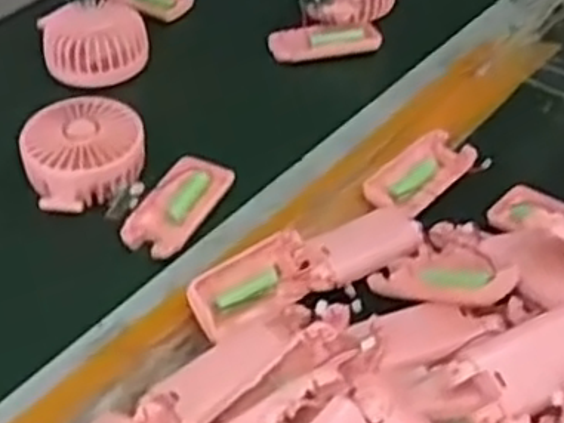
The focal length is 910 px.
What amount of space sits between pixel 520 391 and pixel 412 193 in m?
0.218

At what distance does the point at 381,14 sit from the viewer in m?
0.804

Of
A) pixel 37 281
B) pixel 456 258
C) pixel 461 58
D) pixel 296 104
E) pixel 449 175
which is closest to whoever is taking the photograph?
pixel 456 258

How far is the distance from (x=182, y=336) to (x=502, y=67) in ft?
1.257

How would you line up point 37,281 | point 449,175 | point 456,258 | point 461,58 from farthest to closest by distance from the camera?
point 37,281, point 461,58, point 449,175, point 456,258

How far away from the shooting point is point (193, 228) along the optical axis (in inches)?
24.48

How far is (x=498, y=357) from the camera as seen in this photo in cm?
50.5

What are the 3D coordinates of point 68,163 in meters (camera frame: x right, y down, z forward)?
(-0.150, -0.034, 0.634)

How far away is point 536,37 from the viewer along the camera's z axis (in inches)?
31.34

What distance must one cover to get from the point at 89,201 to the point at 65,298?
290 mm

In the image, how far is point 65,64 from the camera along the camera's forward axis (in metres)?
0.739

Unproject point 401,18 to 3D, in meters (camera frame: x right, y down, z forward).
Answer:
(0.142, -0.228, 1.077)

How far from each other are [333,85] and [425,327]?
51.8 cm

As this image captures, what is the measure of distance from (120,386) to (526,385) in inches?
8.81

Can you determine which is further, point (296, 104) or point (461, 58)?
point (296, 104)

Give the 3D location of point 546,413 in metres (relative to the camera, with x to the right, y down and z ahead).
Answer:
(0.136, 0.104, 0.483)

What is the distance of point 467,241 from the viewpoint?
24.09 inches

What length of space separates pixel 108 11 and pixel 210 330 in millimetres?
321

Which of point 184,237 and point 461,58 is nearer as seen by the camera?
point 184,237

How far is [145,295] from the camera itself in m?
0.581

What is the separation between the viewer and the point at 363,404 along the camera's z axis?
456 millimetres

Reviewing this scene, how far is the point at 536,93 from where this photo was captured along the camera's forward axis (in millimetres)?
745

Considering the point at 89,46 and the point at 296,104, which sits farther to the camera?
the point at 296,104
